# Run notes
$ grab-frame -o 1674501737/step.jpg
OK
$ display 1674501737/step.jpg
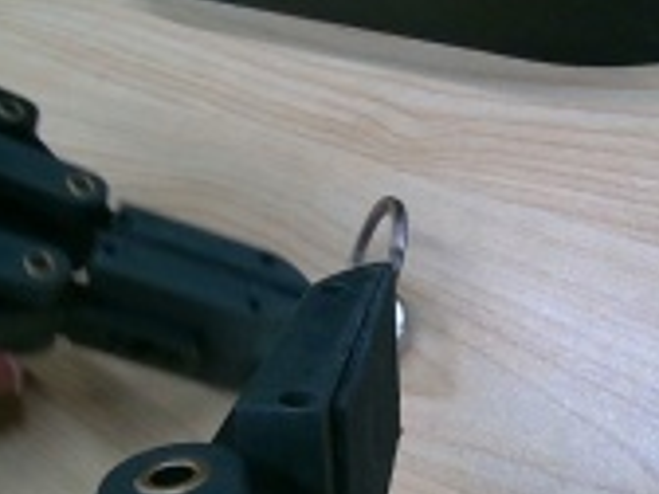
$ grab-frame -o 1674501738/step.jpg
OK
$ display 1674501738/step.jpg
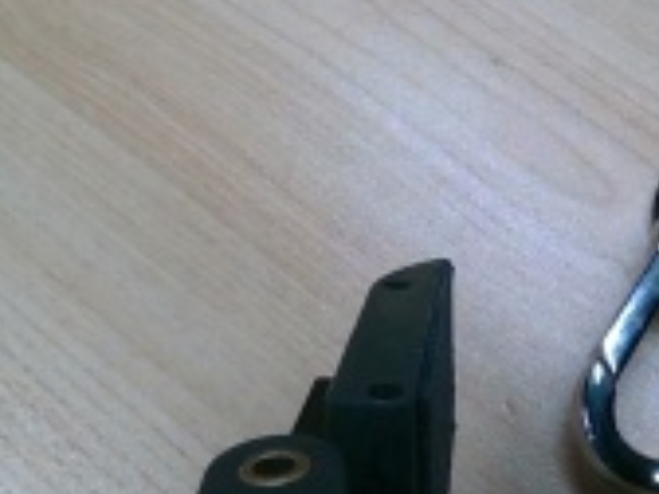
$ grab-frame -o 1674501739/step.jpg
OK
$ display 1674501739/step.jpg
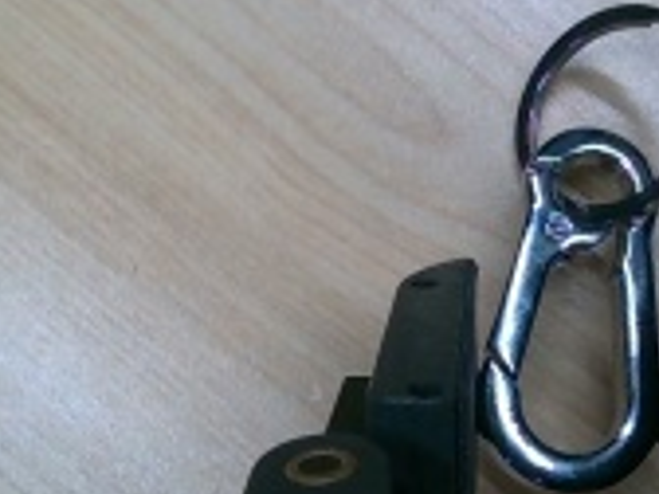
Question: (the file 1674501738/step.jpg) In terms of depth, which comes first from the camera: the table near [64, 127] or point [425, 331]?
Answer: Pretty sure it's point [425, 331].

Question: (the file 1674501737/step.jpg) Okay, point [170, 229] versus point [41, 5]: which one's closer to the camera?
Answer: Looks like point [170, 229].

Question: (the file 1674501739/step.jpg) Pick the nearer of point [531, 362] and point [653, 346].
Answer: Point [653, 346] is nearer the lens.

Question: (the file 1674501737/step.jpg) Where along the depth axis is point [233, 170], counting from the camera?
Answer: Around 24.0 cm.

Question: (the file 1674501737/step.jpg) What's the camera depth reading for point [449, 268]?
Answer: Point [449, 268] sits about 18.3 cm away.

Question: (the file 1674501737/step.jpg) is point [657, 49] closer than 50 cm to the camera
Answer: Yes.

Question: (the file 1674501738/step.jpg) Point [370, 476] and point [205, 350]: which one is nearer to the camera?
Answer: Point [370, 476] sits closer.

